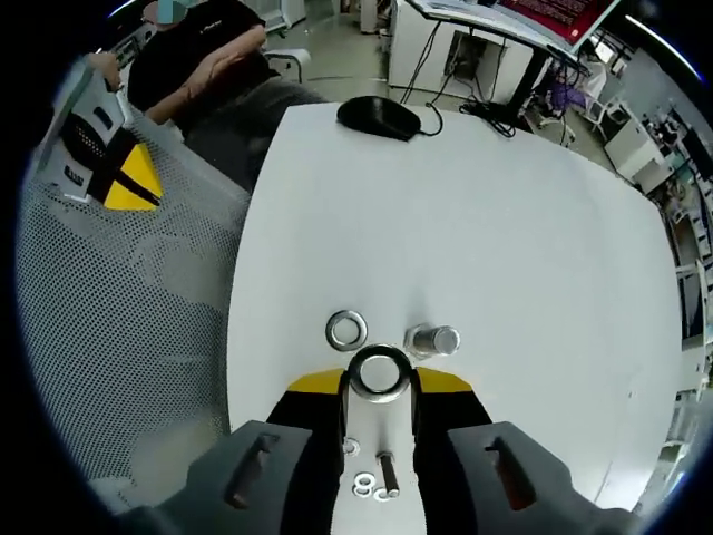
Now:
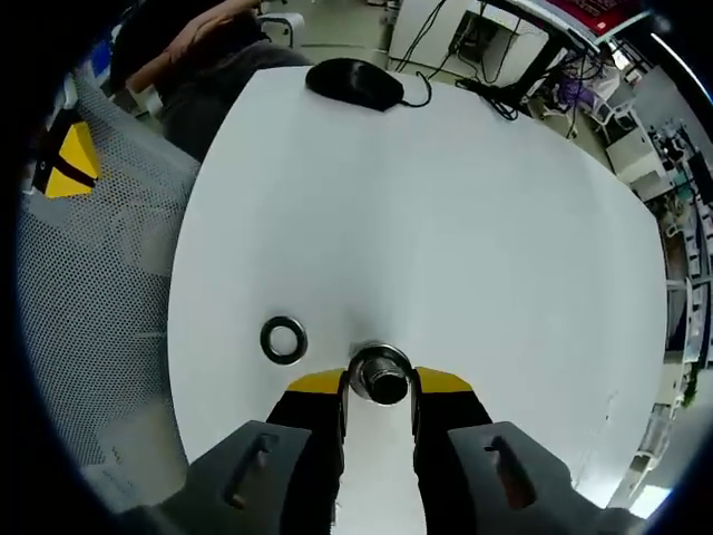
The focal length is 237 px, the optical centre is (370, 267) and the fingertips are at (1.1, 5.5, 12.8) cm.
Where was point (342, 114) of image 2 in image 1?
[369, 145]
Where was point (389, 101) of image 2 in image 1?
[409, 132]
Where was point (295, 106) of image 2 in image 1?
[331, 139]
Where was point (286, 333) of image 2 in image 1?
[348, 324]
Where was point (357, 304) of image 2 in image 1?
[389, 306]
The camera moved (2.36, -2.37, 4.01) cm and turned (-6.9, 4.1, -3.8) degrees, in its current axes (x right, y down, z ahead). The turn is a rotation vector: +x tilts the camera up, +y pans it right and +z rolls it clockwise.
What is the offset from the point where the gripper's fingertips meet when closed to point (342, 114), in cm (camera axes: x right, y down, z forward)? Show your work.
Match in image 1: (369, 145)
Lens distortion: too large to triangulate
Depth ≈ 20.2 cm
Right of the camera ≈ -2.8 cm
Down from the camera ≈ -15.5 cm
From the fingertips = (right, down, depth) - fingertips = (-2.8, -15.5, 20.2) - (1.1, 5.5, 12.8) = (-3.9, -21.0, 7.4) cm
Between the fingers? no
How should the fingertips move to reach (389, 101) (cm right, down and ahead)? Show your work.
Match in image 1: (409, 132)
Lens distortion: too large to triangulate
Depth ≈ 19.9 cm
Right of the camera ≈ 2.0 cm
Down from the camera ≈ -17.0 cm
From the fingertips = (right, down, depth) - fingertips = (2.0, -17.0, 19.9) - (1.1, 5.5, 12.8) = (0.9, -22.5, 7.1) cm
Between the fingers? no
